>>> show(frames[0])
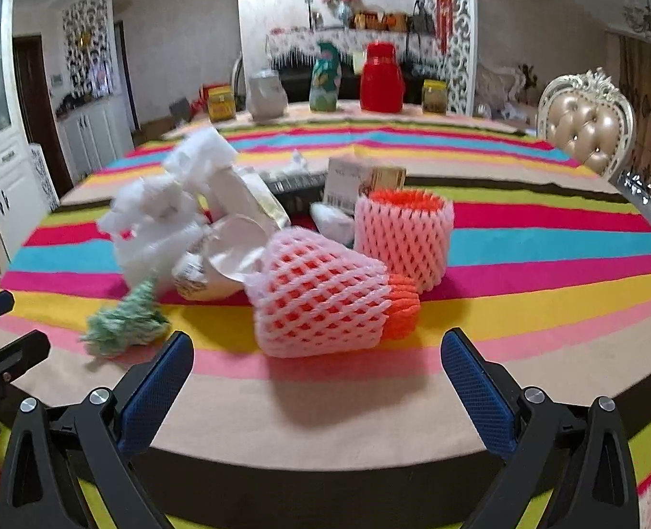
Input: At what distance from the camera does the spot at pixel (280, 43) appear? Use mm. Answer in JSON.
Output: {"value_mm": 1969}
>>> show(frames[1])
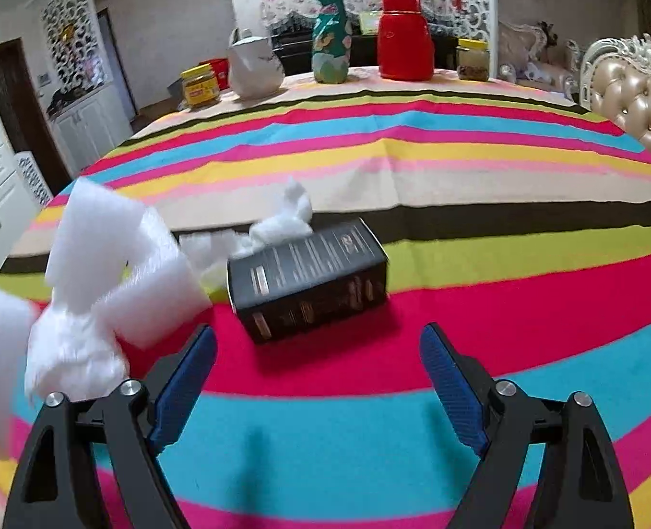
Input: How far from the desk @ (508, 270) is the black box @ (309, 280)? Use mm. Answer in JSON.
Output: {"value_mm": 144}
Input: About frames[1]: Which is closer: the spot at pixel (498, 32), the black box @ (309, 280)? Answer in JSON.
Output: {"value": "black box @ (309, 280)"}
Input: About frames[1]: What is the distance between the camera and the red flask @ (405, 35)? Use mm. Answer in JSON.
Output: {"value_mm": 504}
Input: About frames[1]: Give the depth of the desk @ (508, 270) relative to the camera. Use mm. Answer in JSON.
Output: {"value_mm": 184}
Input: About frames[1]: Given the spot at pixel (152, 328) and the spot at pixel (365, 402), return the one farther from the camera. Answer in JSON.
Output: {"value": "spot at pixel (152, 328)"}
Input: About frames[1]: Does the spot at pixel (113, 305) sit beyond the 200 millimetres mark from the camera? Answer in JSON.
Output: {"value": false}
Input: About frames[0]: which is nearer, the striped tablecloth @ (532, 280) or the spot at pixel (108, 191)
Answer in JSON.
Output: {"value": "striped tablecloth @ (532, 280)"}
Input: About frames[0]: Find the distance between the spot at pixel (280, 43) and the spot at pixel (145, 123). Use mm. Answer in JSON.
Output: {"value_mm": 2611}
